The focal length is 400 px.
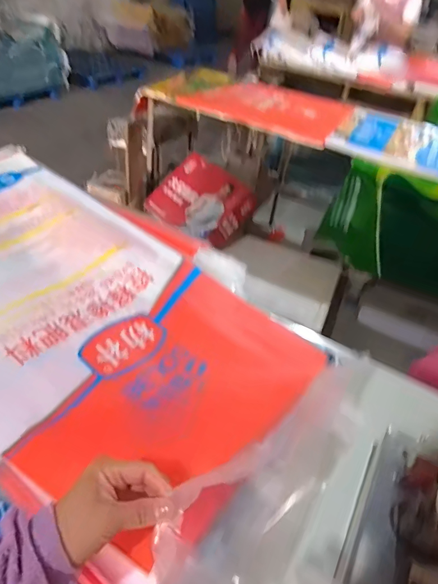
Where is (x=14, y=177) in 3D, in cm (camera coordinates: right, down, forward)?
(-44.6, -25.0, 86.0)

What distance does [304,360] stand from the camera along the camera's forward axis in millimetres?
664

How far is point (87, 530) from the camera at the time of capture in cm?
31.1

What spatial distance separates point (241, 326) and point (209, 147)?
2.059 m

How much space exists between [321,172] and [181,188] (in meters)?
1.043

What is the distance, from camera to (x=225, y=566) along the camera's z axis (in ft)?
1.385

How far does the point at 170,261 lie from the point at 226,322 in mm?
168

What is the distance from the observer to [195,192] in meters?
1.738

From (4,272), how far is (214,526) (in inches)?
20.37

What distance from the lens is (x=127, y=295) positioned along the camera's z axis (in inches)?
26.85

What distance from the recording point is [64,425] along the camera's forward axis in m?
0.503

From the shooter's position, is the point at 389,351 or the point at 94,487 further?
the point at 389,351

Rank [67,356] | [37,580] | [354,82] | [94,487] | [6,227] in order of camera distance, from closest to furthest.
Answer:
[37,580], [94,487], [67,356], [6,227], [354,82]

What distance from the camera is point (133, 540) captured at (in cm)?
37.2

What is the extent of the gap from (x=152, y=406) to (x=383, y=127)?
155.1cm

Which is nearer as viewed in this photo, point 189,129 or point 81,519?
point 81,519

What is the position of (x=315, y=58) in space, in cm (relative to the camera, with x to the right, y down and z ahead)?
(57.4, -139.4, 235.5)

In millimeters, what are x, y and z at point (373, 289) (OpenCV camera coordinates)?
(702, -11, 1793)

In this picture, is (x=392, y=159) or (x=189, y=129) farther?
(x=189, y=129)

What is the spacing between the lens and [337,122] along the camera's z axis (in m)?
1.711

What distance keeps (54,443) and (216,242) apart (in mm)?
1215

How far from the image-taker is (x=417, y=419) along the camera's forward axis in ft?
1.953

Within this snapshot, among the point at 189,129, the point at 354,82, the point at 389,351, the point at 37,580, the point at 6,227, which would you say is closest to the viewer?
the point at 37,580
